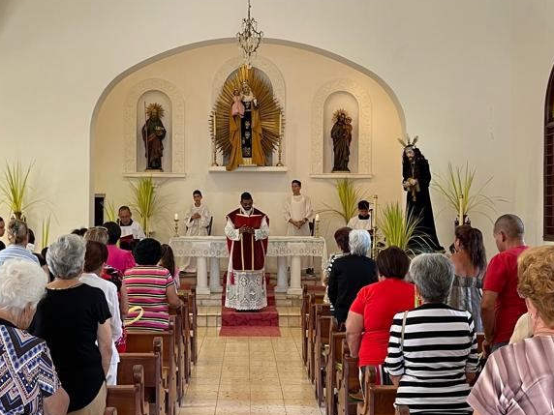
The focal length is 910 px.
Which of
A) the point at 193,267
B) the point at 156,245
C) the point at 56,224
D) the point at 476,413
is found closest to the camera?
the point at 476,413

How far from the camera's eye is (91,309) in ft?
13.3

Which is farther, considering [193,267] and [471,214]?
[193,267]

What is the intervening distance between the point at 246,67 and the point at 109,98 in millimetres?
2891

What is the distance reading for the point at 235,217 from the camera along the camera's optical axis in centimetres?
1307

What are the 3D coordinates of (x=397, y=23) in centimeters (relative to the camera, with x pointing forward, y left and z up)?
(1288, -170, 261)

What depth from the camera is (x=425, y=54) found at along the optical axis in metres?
12.9

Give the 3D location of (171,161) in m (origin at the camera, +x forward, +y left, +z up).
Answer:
(16.31, 1.90, 0.84)

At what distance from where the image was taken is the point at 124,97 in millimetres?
16320

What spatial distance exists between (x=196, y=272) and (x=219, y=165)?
82.1 inches

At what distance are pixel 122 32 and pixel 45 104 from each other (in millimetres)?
1500

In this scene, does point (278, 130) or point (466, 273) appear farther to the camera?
point (278, 130)

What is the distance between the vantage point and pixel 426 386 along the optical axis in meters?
4.15

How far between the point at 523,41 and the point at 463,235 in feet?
23.0

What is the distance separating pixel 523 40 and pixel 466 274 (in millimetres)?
7083

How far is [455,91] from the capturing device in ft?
42.5

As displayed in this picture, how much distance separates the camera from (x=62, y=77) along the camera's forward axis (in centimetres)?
1266

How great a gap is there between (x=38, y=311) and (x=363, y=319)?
6.79 feet

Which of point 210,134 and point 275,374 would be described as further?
point 210,134

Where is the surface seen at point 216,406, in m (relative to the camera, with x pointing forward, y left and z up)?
(7.82, 0.52, -1.72)

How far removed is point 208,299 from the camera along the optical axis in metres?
14.0

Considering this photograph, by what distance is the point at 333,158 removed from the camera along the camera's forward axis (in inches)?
653

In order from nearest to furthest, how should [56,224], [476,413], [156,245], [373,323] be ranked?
[476,413] < [373,323] < [156,245] < [56,224]
